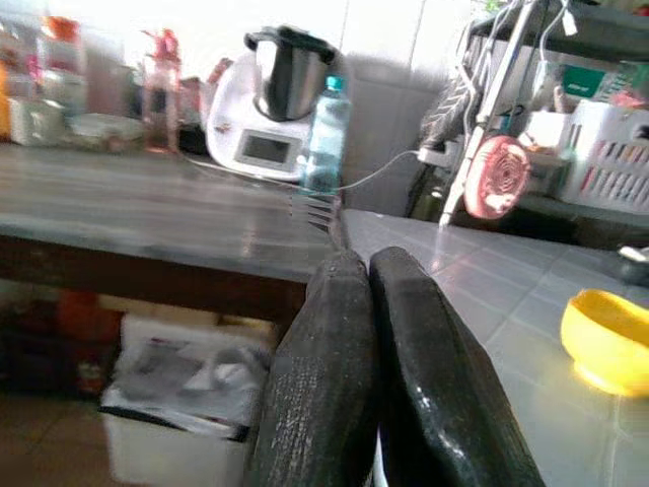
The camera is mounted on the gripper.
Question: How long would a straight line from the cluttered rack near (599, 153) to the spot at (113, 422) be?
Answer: 110.2 cm.

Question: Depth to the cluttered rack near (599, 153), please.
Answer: 76.1 cm.

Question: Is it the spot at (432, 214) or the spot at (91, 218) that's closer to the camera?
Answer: The spot at (91, 218).

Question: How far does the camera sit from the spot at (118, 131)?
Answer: 84.2 cm.

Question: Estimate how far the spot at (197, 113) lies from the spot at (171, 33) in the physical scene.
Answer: 20.2 cm.

